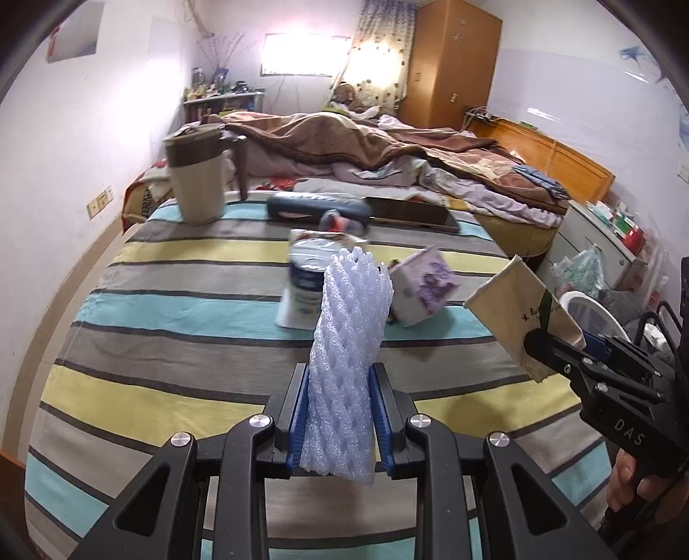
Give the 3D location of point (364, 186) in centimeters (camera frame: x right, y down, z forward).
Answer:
(7.2, -36.1, 77.2)

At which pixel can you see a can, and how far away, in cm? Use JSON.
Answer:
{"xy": [305, 276], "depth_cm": 19.4}

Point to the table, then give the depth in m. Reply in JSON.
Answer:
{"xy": [172, 345], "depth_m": 0.191}

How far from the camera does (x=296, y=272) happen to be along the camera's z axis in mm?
196

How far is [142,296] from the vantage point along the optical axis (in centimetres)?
22.1

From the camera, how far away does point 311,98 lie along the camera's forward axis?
210.0 centimetres

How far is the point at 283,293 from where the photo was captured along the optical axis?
252mm

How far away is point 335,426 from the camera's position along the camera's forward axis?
88 mm

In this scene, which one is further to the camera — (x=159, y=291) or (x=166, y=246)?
(x=166, y=246)

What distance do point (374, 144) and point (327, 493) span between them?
1030 millimetres

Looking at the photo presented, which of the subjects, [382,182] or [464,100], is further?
[464,100]

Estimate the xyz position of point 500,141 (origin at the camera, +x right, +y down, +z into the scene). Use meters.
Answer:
(1.200, -1.214, 1.460)

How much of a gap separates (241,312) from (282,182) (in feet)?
2.073

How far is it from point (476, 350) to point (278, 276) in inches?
8.32

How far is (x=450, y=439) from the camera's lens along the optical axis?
6.6 cm

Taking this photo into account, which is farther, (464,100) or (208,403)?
(464,100)

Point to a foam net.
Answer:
(348,345)

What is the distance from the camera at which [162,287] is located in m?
0.234

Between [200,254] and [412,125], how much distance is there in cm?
249.7

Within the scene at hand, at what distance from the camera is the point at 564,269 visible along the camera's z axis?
78.1 cm
